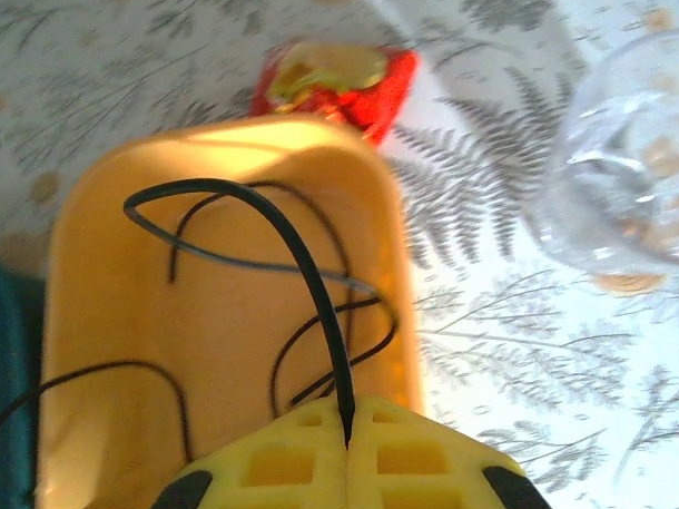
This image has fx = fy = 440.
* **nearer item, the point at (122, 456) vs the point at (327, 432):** The point at (327, 432).
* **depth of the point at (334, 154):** 0.203 m.
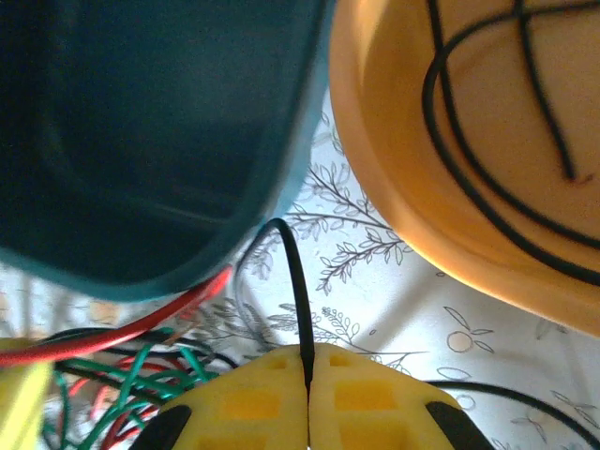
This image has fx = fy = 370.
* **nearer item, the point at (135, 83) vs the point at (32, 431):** The point at (32, 431).
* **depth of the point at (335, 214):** 0.145 m.
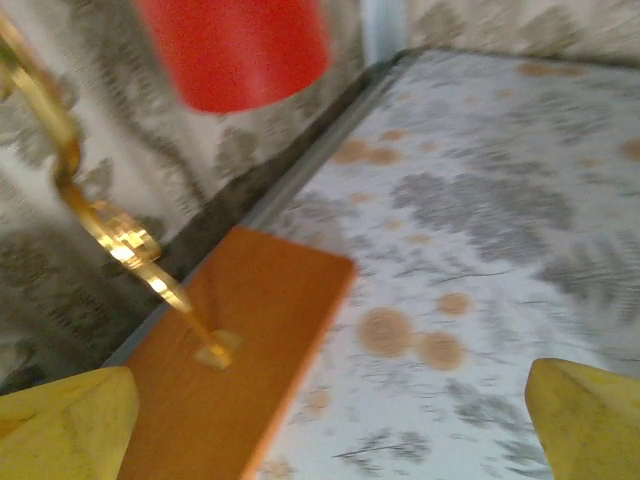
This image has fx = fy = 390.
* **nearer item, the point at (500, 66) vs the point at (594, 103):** The point at (594, 103).
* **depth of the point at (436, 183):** 0.372 m.
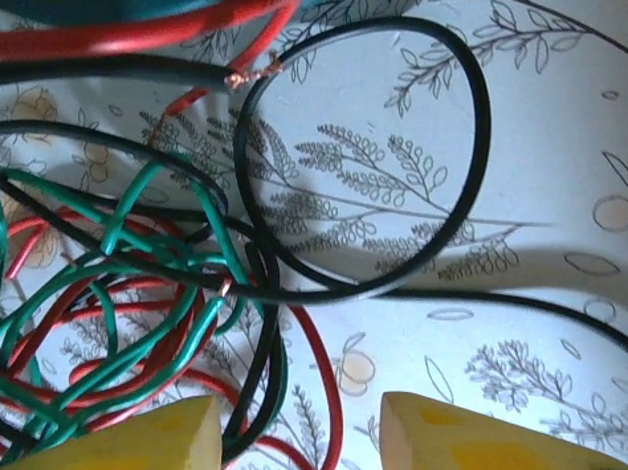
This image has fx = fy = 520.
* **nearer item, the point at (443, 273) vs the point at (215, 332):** The point at (443, 273).
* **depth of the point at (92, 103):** 0.152 m.
